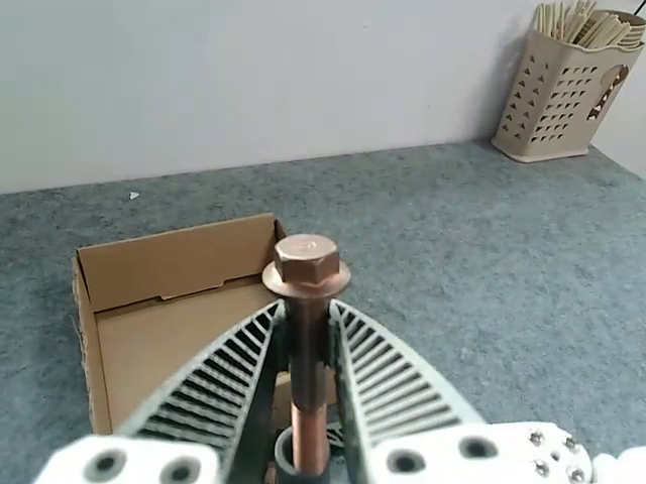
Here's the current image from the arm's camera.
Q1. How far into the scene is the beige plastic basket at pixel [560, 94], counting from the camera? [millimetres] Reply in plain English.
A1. About 567 mm.

